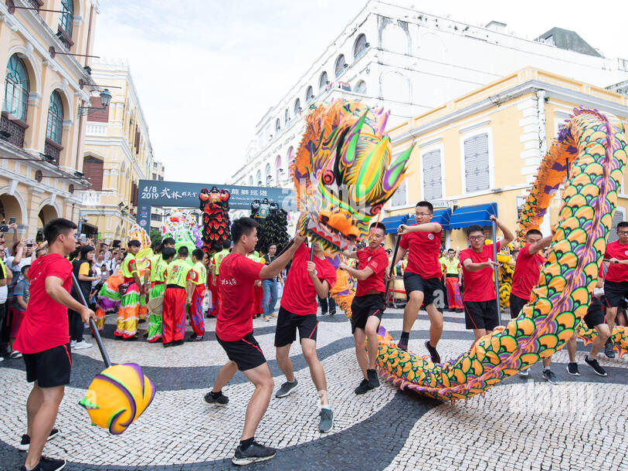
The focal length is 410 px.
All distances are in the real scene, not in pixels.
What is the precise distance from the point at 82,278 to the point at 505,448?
254 inches

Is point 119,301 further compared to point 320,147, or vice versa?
point 119,301

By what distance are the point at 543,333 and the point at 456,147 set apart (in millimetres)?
15581

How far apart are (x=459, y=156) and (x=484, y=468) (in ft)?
52.0

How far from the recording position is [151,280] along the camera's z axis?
7909mm

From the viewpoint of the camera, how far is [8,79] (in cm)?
1219

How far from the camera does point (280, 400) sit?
4327mm

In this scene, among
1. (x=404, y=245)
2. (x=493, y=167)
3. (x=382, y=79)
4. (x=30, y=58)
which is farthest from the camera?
(x=382, y=79)

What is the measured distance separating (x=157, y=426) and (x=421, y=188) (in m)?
16.8

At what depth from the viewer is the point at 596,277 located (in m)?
2.87

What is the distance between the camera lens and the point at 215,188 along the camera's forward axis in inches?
388

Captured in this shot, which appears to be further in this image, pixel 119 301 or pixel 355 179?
pixel 119 301

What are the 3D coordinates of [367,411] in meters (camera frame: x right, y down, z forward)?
(0.52, 1.69, 3.93)

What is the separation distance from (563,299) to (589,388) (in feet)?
8.33

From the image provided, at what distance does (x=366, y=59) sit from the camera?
77.8 ft

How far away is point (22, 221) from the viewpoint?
13191 mm

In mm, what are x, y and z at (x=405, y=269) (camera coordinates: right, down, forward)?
(1126, 417, 4961)

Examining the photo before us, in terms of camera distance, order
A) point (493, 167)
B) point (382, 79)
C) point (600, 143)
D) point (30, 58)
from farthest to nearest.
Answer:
1. point (382, 79)
2. point (493, 167)
3. point (30, 58)
4. point (600, 143)

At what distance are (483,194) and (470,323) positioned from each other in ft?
39.4

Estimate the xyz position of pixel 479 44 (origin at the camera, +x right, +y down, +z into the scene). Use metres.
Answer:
(10.79, -12.43, 26.42)

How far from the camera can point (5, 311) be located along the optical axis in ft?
19.6

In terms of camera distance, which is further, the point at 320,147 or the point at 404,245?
the point at 404,245

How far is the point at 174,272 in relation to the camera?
7323mm
